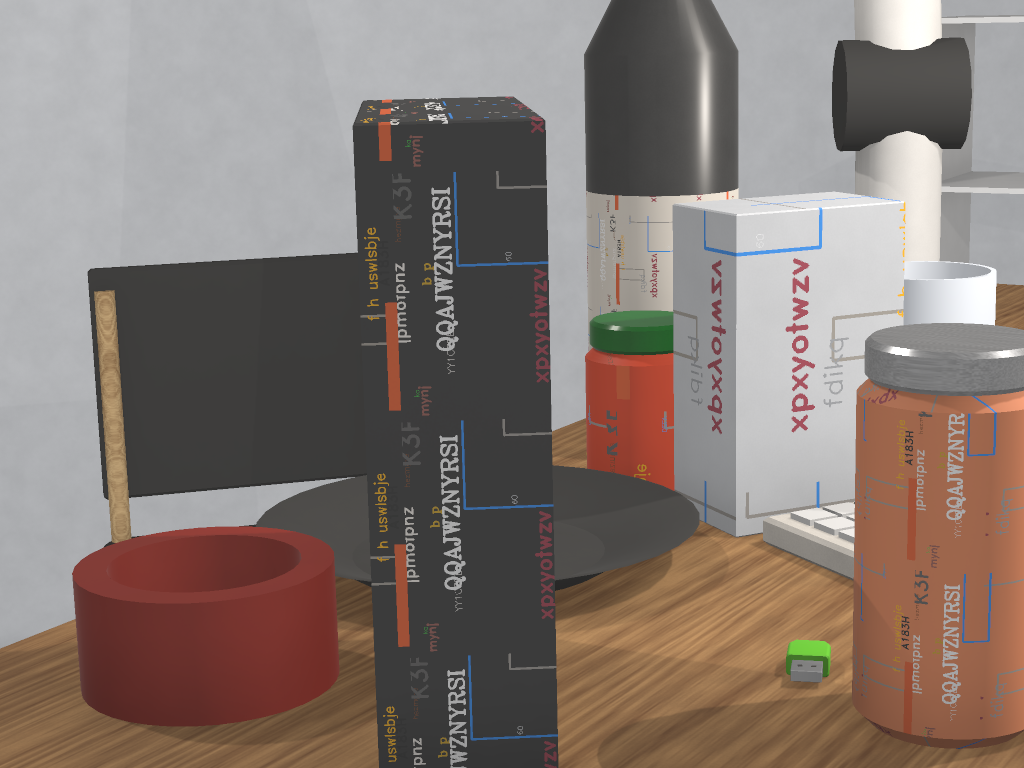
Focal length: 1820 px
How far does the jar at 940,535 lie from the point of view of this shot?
Close to 62.2 cm.

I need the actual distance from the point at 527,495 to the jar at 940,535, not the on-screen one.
About 14.4 cm apart.

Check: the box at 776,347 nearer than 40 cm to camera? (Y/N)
N

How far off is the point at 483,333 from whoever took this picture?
Looks like 58.8 cm.

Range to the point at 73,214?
It's 339.5 cm away.

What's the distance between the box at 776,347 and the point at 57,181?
Roughly 269.1 cm.

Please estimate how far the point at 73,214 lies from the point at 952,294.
Roughly 261.5 cm in a straight line.

